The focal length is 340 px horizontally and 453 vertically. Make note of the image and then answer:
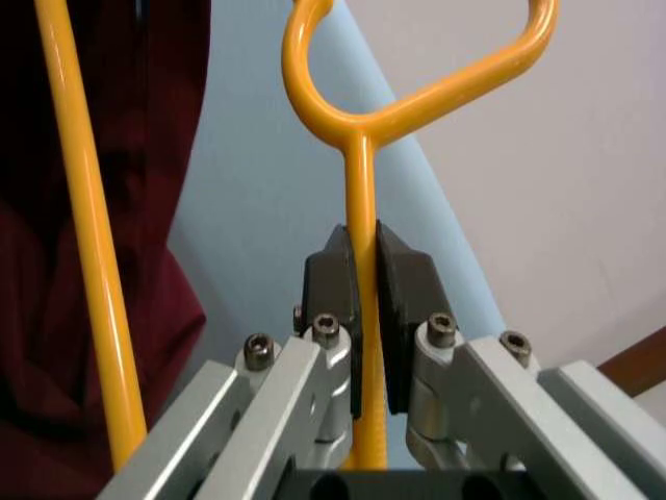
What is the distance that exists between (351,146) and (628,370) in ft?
2.50

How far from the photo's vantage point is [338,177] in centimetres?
51.9

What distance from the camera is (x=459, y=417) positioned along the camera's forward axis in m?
0.08

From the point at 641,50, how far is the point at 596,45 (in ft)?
0.22

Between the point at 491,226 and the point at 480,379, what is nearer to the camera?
the point at 480,379

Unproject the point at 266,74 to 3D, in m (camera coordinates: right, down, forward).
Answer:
(-0.095, -0.204, 0.516)

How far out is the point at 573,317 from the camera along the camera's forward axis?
25.18 inches

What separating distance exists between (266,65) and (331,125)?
440 millimetres

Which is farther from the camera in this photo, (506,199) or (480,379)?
(506,199)

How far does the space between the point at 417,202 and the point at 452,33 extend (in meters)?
0.26

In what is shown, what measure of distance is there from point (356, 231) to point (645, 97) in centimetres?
71.6

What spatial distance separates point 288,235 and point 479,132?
0.38 m

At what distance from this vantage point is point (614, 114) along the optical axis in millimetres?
578

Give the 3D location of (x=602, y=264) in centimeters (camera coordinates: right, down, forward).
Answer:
(50.5, 1.6, 61.8)

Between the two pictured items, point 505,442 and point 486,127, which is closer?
point 505,442

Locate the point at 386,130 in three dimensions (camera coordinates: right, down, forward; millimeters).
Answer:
(21, -34, 125)

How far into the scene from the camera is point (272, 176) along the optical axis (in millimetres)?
532

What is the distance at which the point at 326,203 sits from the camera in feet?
1.74

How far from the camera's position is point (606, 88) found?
1.884 feet

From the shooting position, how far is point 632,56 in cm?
56.2

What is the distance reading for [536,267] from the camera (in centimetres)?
63.7
